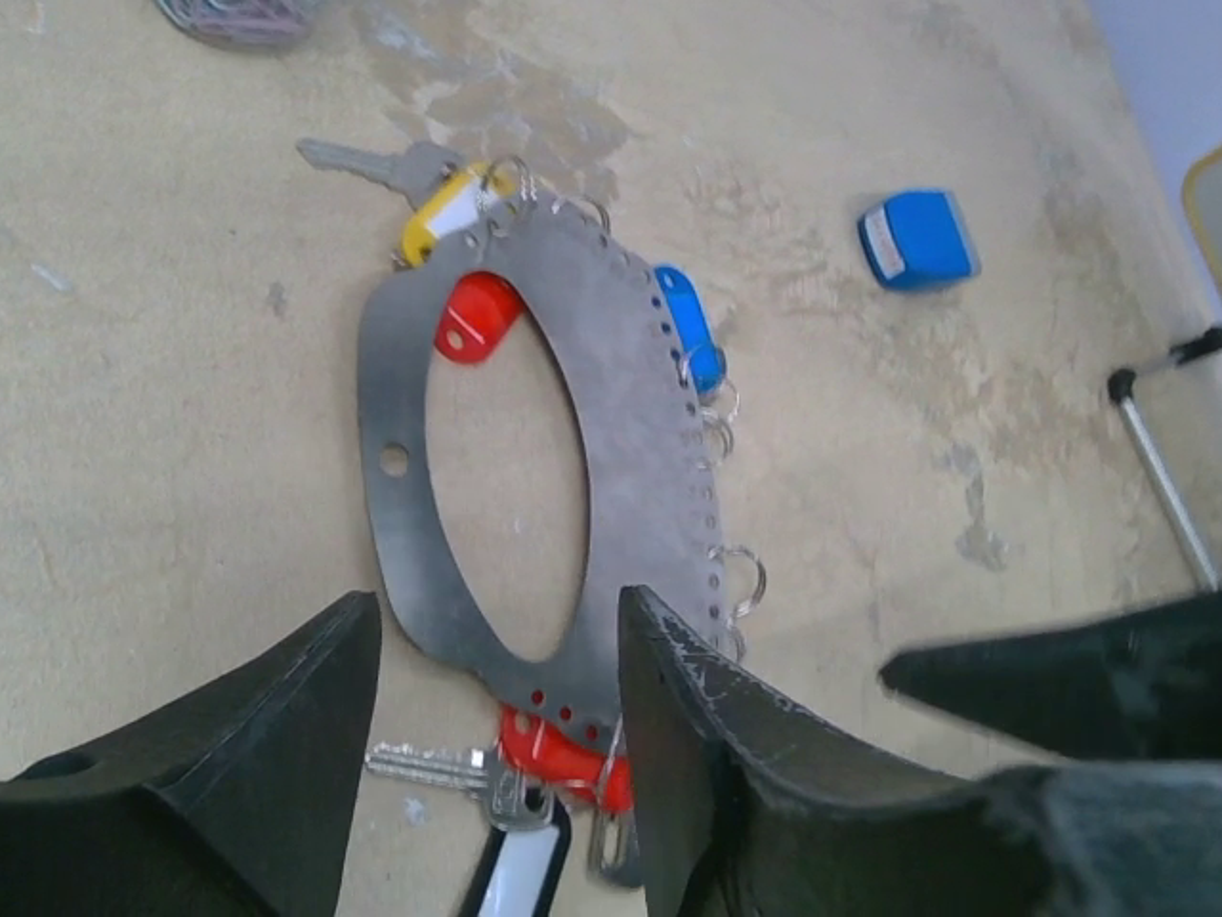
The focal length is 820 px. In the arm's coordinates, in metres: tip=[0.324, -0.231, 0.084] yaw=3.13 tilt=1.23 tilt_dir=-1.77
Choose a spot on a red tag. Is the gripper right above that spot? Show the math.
Red tag: pixel (482, 304)
Spot straight below the gripper: (377, 652)
Error right in the picture ~ 0.022 m
Error up in the picture ~ 0.103 m
Picture right, in the arm's axes = (cos(yaw), sin(yaw)) = (cos(3.13), sin(3.13)) = (-1.000, 0.012)
Picture up, in the arm's axes = (-sin(yaw), cos(yaw)) = (-0.012, -1.000)
Move = error right * picture right + error up * picture up = 0.022 * (-1.000, 0.012) + 0.103 * (-0.012, -1.000) = (-0.023, -0.103) m
New position = tip + move = (0.324, -0.231) + (-0.023, -0.103) = (0.301, -0.334) m
Length of the move = sqrt((-0.023)**2 + (-0.103)**2) = 0.106 m
Lined up (within 0.02 m)? 0.106 >= 0.02, so no
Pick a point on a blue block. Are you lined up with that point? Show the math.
Blue block: pixel (909, 230)
Spot straight below the gripper: (377, 652)
Error right in the picture ~ 0.214 m
Error up in the picture ~ 0.189 m
Picture right, in the arm's axes = (cos(yaw), sin(yaw)) = (cos(3.13), sin(3.13)) = (-1.000, 0.012)
Picture up, in the arm's axes = (-sin(yaw), cos(yaw)) = (-0.012, -1.000)
Move = error right * picture right + error up * picture up = 0.214 * (-1.000, 0.012) + 0.189 * (-0.012, -1.000) = (-0.216, -0.186) m
New position = tip + move = (0.324, -0.231) + (-0.216, -0.186) = (0.108, -0.417) m
Length of the move = sqrt((-0.216)**2 + (-0.186)**2) = 0.285 m
Lined up (within 0.02 m)? 0.285 >= 0.02, so no
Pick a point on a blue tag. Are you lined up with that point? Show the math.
Blue tag: pixel (707, 363)
Spot straight below the gripper: (377, 652)
Error right in the picture ~ 0.106 m
Error up in the picture ~ 0.103 m
Picture right, in the arm's axes = (cos(yaw), sin(yaw)) = (cos(3.13), sin(3.13)) = (-1.000, 0.012)
Picture up, in the arm's axes = (-sin(yaw), cos(yaw)) = (-0.012, -1.000)
Move = error right * picture right + error up * picture up = 0.106 * (-1.000, 0.012) + 0.103 * (-0.012, -1.000) = (-0.107, -0.102) m
New position = tip + move = (0.324, -0.231) + (-0.107, -0.102) = (0.217, -0.333) m
Length of the move = sqrt((-0.107)**2 + (-0.102)**2) = 0.148 m
Lined up (within 0.02 m)? 0.148 >= 0.02, so no
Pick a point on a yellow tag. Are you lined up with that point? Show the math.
Yellow tag: pixel (449, 211)
Spot straight below the gripper: (377, 652)
Error right in the picture ~ 0.008 m
Error up in the picture ~ 0.130 m
Picture right, in the arm's axes = (cos(yaw), sin(yaw)) = (cos(3.13), sin(3.13)) = (-1.000, 0.012)
Picture up, in the arm's axes = (-sin(yaw), cos(yaw)) = (-0.012, -1.000)
Move = error right * picture right + error up * picture up = 0.008 * (-1.000, 0.012) + 0.130 * (-0.012, -1.000) = (-0.010, -0.130) m
New position = tip + move = (0.324, -0.231) + (-0.010, -0.130) = (0.314, -0.361) m
Length of the move = sqrt((-0.010)**2 + (-0.130)**2) = 0.130 m
Lined up (within 0.02 m)? 0.130 >= 0.02, so no
